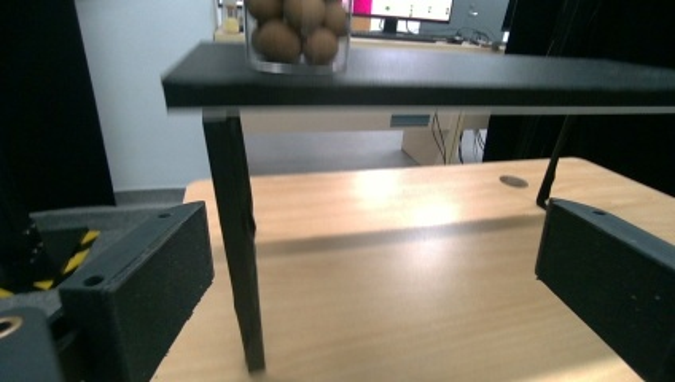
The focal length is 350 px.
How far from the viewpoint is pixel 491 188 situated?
611mm

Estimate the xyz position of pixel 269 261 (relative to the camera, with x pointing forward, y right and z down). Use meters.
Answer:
(0.396, -0.078, 0.081)

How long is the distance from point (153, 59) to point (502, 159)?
5.290 ft

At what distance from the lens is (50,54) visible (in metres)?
1.122

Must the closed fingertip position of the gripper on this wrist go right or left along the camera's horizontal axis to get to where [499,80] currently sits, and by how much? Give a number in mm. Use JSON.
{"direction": "right", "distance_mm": 96}

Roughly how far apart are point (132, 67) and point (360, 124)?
1015 millimetres

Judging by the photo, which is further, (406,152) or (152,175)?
(406,152)

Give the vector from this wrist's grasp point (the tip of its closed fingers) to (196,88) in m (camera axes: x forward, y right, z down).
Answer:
(0.058, -0.080, -0.059)

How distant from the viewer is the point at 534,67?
296 millimetres

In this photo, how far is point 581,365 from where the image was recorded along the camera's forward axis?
300 mm

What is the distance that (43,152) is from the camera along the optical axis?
49.06 inches

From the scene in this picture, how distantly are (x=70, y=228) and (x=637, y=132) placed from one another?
7.510 feet

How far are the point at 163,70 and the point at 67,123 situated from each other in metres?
0.392

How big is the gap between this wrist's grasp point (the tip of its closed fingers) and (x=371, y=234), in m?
0.349

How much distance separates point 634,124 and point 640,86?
1.424 metres

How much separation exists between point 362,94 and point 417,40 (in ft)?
5.830

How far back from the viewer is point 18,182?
126.2 centimetres

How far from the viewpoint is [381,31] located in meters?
1.912

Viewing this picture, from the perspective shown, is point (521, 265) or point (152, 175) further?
point (152, 175)

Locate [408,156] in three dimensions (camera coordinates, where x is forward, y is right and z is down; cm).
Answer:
(212.7, 43.3, -21.3)

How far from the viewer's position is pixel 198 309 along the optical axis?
0.329 meters

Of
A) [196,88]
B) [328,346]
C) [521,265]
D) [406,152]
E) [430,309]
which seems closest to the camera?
[196,88]

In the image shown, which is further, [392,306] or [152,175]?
[152,175]

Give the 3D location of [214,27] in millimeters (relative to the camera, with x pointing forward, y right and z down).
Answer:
(1384, -498, -659)

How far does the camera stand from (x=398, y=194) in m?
0.566

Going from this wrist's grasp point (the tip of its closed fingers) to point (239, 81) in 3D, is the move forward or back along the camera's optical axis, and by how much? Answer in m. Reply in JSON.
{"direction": "forward", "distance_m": 0.063}

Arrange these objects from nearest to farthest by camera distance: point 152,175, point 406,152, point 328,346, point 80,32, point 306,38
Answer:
point 306,38 < point 328,346 < point 80,32 < point 152,175 < point 406,152
